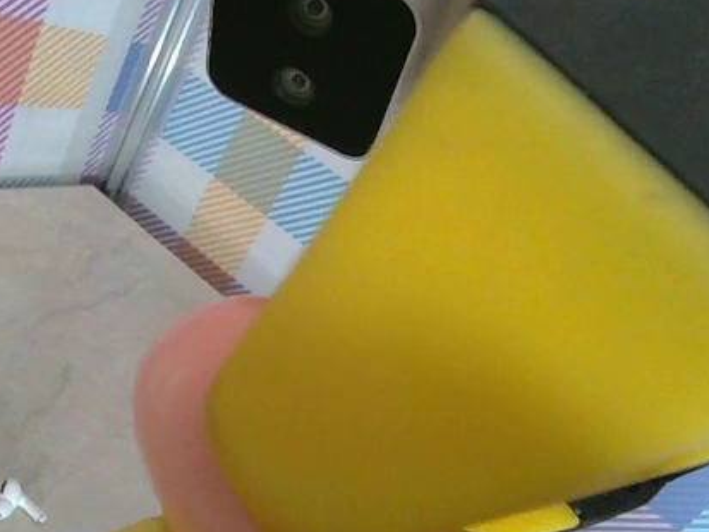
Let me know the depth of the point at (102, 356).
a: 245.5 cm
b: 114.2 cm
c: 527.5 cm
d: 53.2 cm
d
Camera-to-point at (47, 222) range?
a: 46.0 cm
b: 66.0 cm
b
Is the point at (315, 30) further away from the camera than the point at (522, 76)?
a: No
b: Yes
b
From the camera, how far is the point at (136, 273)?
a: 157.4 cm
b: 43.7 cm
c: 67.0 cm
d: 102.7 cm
c
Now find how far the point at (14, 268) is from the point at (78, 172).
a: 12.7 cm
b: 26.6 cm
b
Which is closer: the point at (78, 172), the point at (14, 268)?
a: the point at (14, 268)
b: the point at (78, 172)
a
